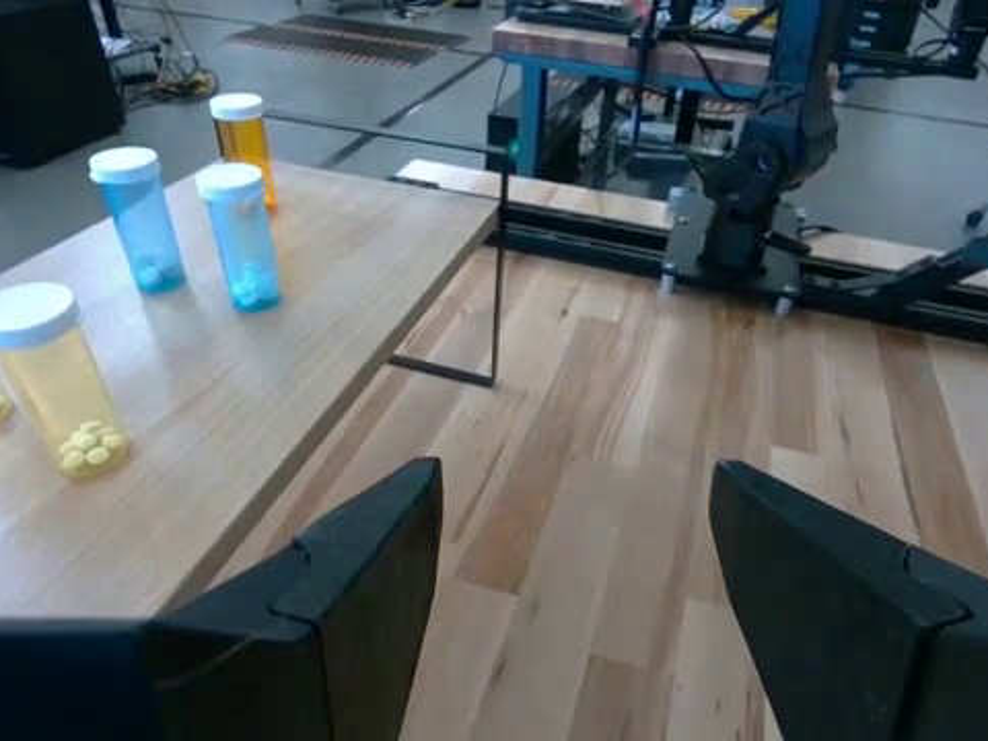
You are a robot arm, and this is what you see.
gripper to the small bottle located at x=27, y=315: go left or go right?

Left, judging by the image.

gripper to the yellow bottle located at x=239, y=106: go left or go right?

Left, judging by the image.

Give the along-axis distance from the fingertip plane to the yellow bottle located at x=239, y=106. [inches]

Looks like 11.1 in.

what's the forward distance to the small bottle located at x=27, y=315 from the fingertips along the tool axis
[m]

0.090 m ahead.

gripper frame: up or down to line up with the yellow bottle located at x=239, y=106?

It's up in the gripper's frame.

